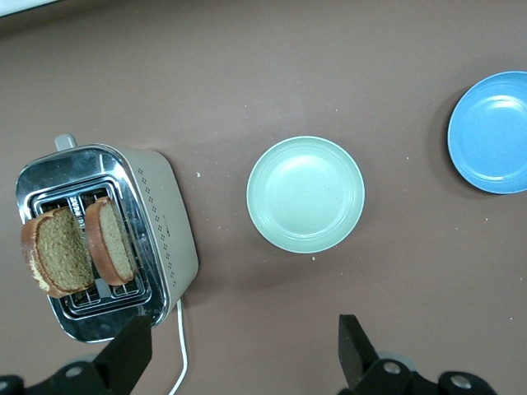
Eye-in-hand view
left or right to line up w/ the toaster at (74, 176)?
left

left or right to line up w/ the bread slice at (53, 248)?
left

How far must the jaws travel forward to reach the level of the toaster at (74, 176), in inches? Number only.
9.1

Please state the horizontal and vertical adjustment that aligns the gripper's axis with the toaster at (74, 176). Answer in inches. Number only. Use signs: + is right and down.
(-8.8, -2.8)

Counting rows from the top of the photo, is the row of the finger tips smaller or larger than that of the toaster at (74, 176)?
larger

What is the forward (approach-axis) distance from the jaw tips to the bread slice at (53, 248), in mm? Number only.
211

